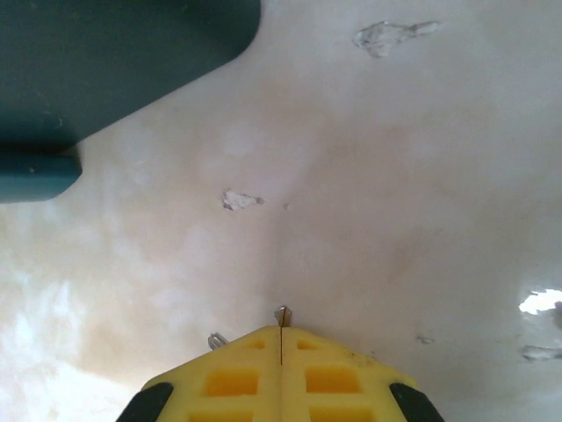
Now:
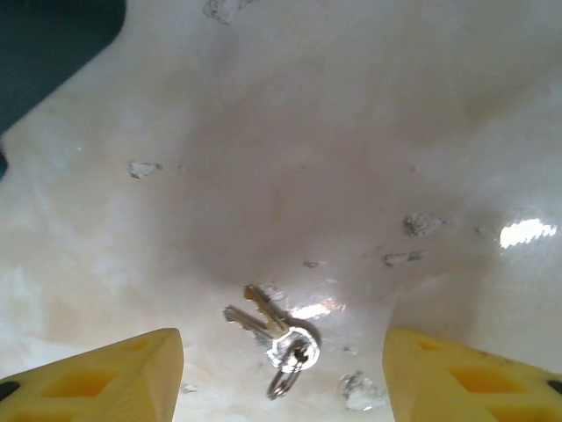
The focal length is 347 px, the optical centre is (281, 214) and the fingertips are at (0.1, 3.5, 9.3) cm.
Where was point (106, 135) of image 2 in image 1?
[204, 157]
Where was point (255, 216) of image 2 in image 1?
[368, 275]
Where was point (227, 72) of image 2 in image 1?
[368, 110]
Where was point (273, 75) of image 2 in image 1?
[425, 121]
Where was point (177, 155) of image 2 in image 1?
[286, 191]
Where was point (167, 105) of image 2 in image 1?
[285, 135]
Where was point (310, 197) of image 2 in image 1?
[442, 264]
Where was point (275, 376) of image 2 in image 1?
out of view
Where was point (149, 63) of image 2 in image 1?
[274, 87]
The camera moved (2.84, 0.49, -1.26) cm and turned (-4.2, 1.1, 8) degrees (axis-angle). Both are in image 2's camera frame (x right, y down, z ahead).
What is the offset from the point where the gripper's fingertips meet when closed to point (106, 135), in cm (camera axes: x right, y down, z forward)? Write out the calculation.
In image 1: (204, 157)
Lens distortion: small
Corrected for the turn = (204, 157) rotated by (4.2, -1.1, -8) degrees = (187, 142)
Disparity in x = 187 - 106 = 81 px
Pixels from centre = 187 - 281 = -94 px
Depth = (focal length * move right - pixels from centre * move ahead) / disparity = (347 * 2.84 - (-94) * (-1.26)) / 81 = (985.48 - 118.44) / 81 = 867.04 / 81 = 10.7 cm
Right of the camera = (x - centre x) * depth / focal length = (106 - 281) * 10.7 / 347 = -5.4 cm
Down from the camera = (y - centre y) * depth / focal length = (135 - 214) * 10.7 / 347 = -2.4 cm
From the fingertips = (right, down, depth) - fingertips = (-5.4, -2.4, 10.7) - (0.1, 3.5, 9.3) = (-5.5, -5.9, 1.4) cm
If I closed now, would that point be between the fingertips? no
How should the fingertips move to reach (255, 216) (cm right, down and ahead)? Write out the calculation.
In image 1: (368, 275)
Lens distortion: small
Corrected for the turn = (368, 275) rotated by (4.2, -1.1, -8) degrees = (366, 237)
Disparity in x = 366 - 255 = 111 px
Pixels from centre = 366 - 281 = 85 px
Depth = (focal length * move right - pixels from centre * move ahead) / disparity = (347 * 2.84 - 85 * (-1.26)) / 111 = (985.48 - (-107.1)) / 111 = 1092.58 / 111 = 9.8 cm
Right of the camera = (x - centre x) * depth / focal length = (255 - 281) * 9.8 / 347 = -0.7 cm
Down from the camera = (y - centre y) * depth / focal length = (216 - 214) * 9.8 / 347 = 0.1 cm
From the fingertips = (right, down, depth) - fingertips = (-0.7, 0.1, 9.8) - (0.1, 3.5, 9.3) = (-0.8, -3.4, 0.5) cm
If I closed now, would that point be between the fingertips? no
